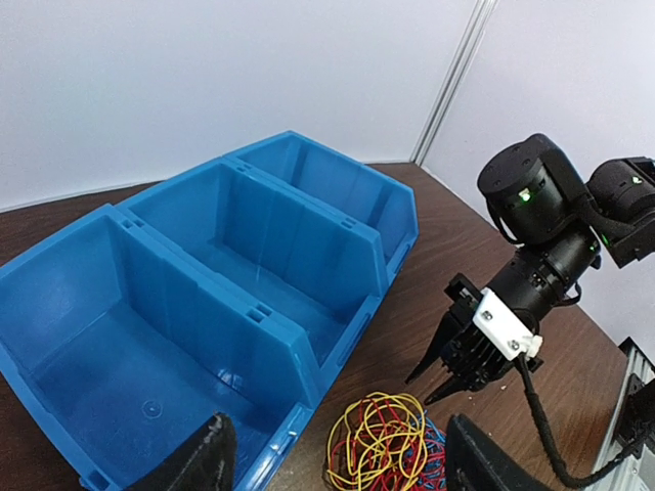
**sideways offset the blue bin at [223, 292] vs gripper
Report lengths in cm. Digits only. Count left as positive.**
8.0

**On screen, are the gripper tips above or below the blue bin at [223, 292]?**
below

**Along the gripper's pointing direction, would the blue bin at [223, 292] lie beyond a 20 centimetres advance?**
nope

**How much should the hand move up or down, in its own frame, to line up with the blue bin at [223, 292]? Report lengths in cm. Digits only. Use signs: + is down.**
3.0

